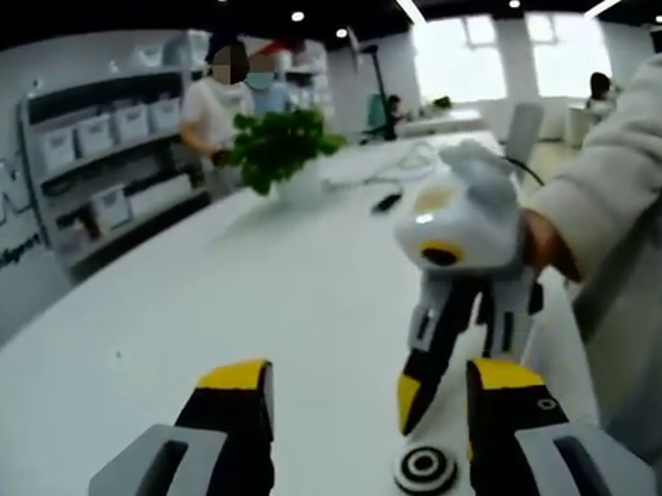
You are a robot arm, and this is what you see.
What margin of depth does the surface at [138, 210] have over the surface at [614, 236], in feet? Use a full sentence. Behind the surface at [614, 236], at a greater camera distance, sits the surface at [138, 210], by 6.1 feet.
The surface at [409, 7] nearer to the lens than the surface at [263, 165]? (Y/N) N
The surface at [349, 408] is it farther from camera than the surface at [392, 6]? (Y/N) N
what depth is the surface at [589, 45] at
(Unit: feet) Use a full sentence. From the viewpoint of this photo, the surface at [589, 45] is 8.3 feet away.
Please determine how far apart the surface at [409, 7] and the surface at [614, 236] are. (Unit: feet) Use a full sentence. The direct distance between the surface at [409, 7] and the surface at [614, 236] works out to 15.3 feet.
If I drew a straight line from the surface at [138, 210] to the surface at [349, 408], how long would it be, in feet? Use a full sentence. The Euclidean distance from the surface at [138, 210] to the surface at [349, 408] measures 7.9 feet.
